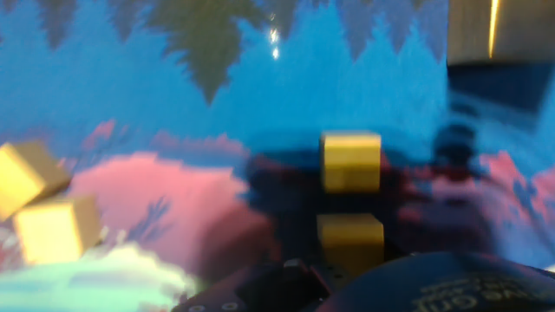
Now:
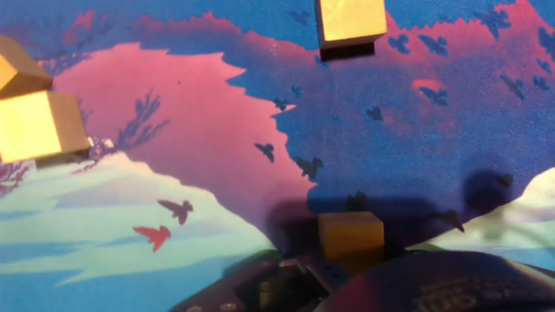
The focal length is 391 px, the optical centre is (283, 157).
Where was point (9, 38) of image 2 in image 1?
[33, 142]
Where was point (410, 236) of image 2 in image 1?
out of view
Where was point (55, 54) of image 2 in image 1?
[74, 155]
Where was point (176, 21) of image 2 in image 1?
[190, 137]
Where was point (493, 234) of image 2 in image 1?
out of view
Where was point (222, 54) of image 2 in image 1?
[229, 168]
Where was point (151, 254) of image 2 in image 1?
out of view
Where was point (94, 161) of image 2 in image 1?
[107, 252]
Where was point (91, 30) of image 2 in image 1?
[110, 138]
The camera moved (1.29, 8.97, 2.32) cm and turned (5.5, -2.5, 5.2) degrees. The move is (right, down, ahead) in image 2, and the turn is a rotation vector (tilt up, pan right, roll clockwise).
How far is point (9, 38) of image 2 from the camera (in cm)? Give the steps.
In image 1: (33, 142)
Lens distortion: small
Corrected for the turn = (33, 142) rotated by (-5.5, 2.5, -5.2) degrees = (57, 201)
Shift in y = 201 - 38 = 163 px
Pixels from centre = 201 - 157 = 44 px
Depth = (focal length · move down - pixels from centre · move ahead) / shift = (391 · 8.97 - 44 · 2.32) / 163 = (3507.27 - 102.08) / 163 = 3405.19 / 163 = 20.9 cm
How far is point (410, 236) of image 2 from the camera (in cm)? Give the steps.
In image 1: out of view, so can't triangulate
Depth ≈ 22.5 cm
